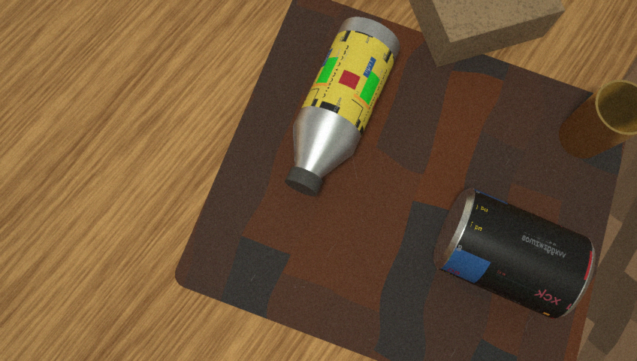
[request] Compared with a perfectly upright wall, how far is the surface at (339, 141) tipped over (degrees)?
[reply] ~48 degrees.
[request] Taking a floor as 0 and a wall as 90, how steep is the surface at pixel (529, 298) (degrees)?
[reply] ~67 degrees.
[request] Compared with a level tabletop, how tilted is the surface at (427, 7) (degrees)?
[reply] ~90 degrees.
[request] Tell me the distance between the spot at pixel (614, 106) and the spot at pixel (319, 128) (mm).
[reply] ~272 mm.
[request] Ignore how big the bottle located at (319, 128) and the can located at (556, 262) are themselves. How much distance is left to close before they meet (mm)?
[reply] ~99 mm.
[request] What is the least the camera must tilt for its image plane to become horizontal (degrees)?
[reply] ~16 degrees.
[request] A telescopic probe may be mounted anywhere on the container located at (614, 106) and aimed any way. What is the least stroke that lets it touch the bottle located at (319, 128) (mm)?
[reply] ~169 mm.
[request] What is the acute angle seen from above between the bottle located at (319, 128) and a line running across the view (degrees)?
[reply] ~66 degrees.
